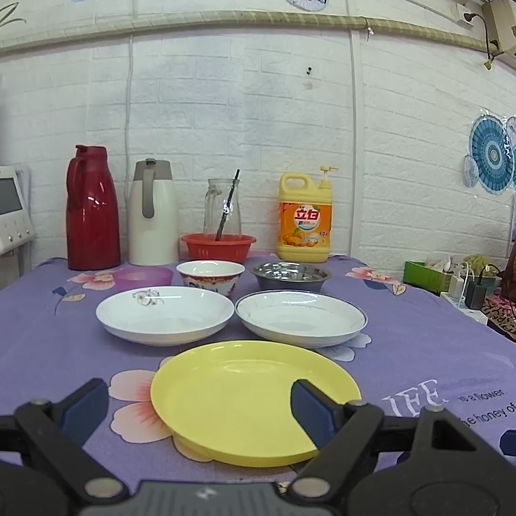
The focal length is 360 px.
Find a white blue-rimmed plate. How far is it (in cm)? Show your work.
Position in the image: (300, 318)
Edge pixels: (235, 305), (361, 330)
Span in pixels = sqrt((361 - 235)**2 + (330 - 305)**2) = 128 px
Actual span ~ 16.7 cm
Distance = focal length * actual span / span in pixels = 360 * 16.7 / 128 = 47.0 cm
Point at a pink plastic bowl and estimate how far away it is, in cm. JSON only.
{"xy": [144, 278], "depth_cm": 57.2}
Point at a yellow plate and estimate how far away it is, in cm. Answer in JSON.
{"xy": [255, 401], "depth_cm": 30.5}
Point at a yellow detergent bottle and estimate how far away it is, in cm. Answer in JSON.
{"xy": [305, 218], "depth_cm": 87.3}
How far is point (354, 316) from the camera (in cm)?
44.9
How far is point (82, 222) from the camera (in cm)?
77.4
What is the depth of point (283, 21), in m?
0.776
